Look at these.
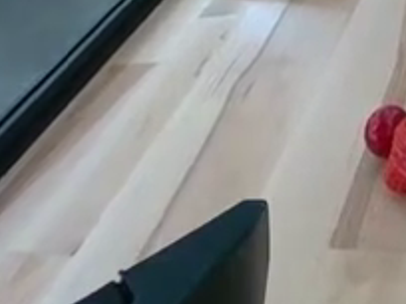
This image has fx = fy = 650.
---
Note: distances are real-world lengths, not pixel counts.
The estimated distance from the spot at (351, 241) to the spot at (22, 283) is seventeen centimetres.
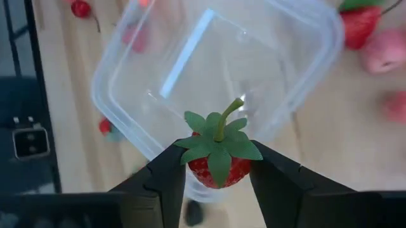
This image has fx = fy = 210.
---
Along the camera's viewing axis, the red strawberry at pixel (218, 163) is nine centimetres out.
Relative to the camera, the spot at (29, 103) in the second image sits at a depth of thirty-seven centimetres.
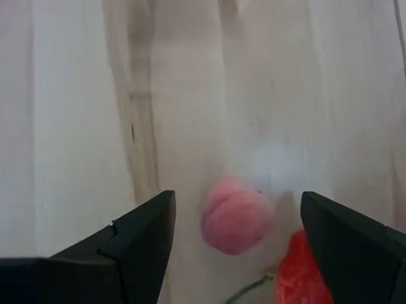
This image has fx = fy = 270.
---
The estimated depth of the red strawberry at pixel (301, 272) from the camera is ten centimetres.
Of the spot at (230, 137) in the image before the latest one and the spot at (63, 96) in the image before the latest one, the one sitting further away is the spot at (63, 96) in the image before the latest one.
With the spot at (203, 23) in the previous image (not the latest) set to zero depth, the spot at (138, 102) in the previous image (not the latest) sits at four centimetres.
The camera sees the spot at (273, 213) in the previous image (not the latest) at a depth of eight centimetres.
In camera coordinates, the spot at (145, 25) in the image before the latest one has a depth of twenty-seven centimetres.
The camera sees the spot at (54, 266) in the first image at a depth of thirty-five centimetres.
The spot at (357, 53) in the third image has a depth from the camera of eleven centimetres.
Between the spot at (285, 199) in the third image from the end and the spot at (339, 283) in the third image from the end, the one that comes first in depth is the spot at (339, 283) in the third image from the end.
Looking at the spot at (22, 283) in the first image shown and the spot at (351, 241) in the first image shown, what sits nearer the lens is the spot at (351, 241) in the first image shown.
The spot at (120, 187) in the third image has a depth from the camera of eleven centimetres.
